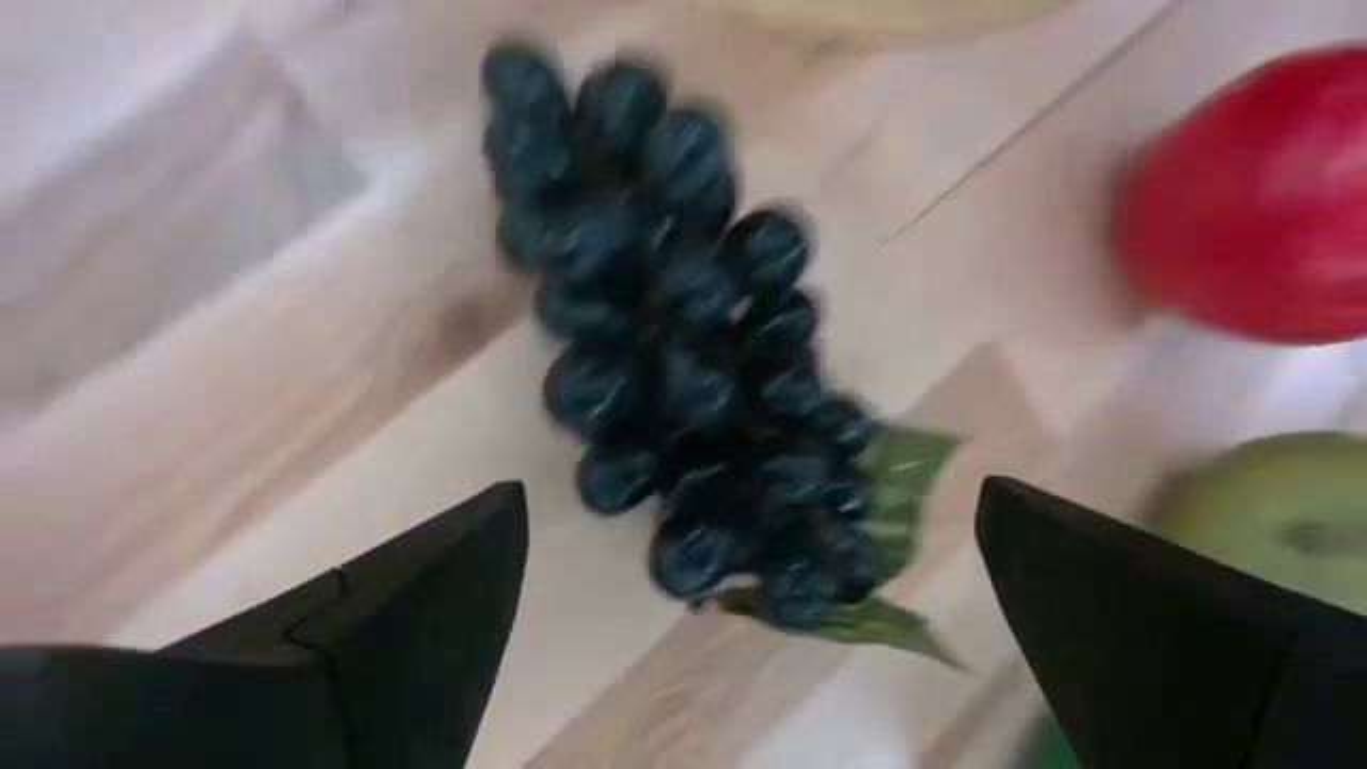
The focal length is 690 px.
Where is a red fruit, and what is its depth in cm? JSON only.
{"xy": [1242, 216], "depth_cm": 17.9}
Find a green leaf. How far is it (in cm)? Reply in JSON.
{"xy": [904, 460], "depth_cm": 20.3}
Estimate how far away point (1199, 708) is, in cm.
6.5
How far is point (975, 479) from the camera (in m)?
0.212
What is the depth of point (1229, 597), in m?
0.065
